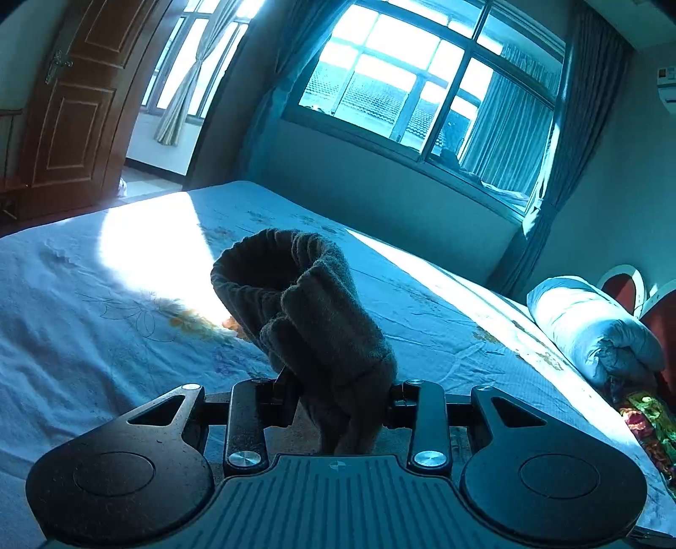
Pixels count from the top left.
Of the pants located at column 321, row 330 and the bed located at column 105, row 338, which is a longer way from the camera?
the bed
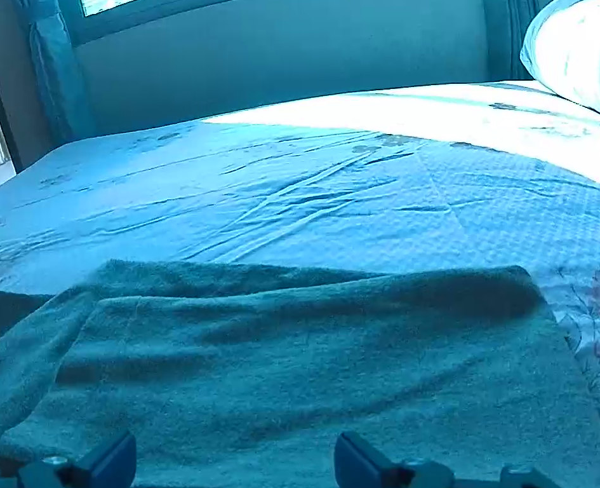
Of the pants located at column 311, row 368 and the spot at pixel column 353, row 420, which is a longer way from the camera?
the pants located at column 311, row 368
